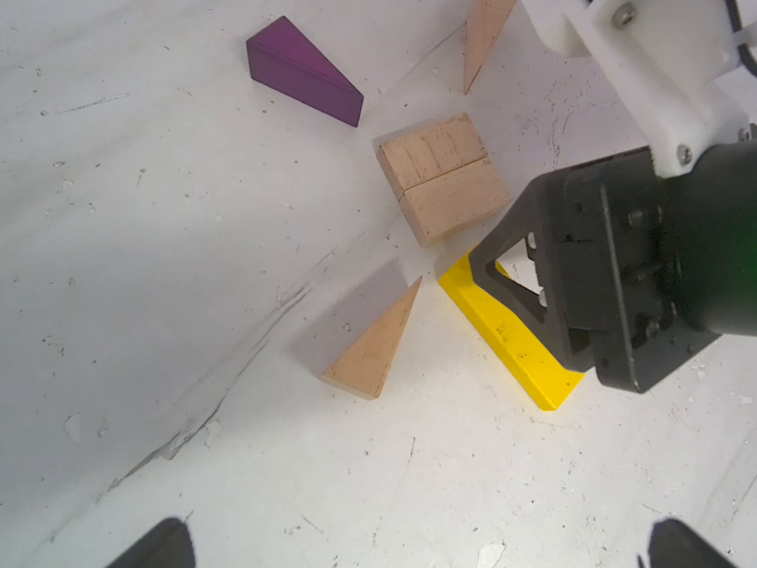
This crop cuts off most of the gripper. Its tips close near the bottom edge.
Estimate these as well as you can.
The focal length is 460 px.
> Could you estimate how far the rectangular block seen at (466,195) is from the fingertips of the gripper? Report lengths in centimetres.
19.1 cm
